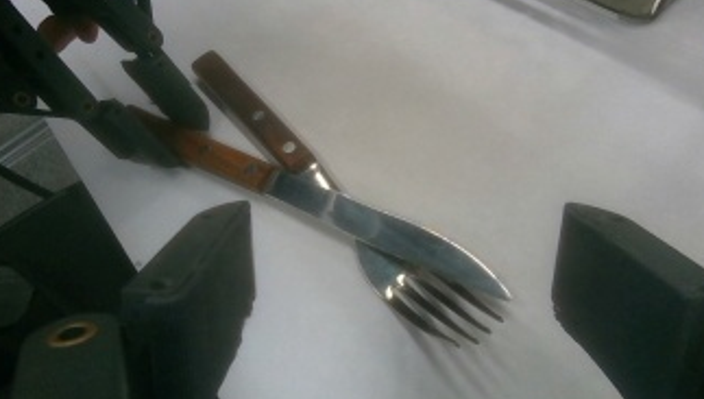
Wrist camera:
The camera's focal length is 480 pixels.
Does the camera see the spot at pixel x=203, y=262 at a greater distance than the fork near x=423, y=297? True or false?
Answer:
false
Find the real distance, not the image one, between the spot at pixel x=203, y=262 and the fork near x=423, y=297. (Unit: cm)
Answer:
That's roughly 11.3 cm.
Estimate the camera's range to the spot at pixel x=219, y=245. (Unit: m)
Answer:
Depth: 0.080 m.
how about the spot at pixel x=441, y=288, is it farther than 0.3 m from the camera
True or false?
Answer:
false
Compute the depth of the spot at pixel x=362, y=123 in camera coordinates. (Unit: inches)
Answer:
I'd say 8.8 in.
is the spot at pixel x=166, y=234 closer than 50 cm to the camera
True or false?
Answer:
true
